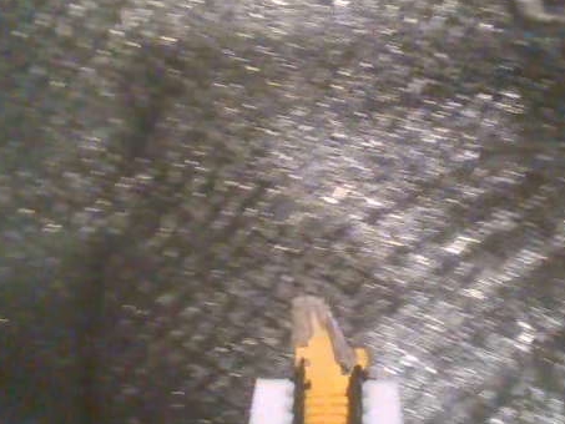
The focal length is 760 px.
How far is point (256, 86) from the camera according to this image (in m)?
0.298

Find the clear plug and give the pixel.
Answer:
(309, 318)

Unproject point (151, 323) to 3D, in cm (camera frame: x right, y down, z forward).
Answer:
(-5.1, 4.4, 30.3)

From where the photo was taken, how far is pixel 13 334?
304 millimetres

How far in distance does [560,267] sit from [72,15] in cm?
21.4

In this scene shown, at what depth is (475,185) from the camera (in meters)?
0.300

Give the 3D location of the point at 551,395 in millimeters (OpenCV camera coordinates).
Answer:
(110, 75, 303)

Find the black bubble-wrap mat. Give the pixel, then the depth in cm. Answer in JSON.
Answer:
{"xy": [449, 162], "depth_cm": 29.9}

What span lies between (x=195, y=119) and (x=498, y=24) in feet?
0.408

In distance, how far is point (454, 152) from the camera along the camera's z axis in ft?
0.982

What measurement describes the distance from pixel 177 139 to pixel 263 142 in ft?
0.109

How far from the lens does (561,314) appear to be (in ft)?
0.988

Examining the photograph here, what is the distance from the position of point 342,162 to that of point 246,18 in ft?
0.219

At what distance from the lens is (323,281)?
30.1 centimetres

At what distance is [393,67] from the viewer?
298mm

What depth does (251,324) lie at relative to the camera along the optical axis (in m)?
0.302
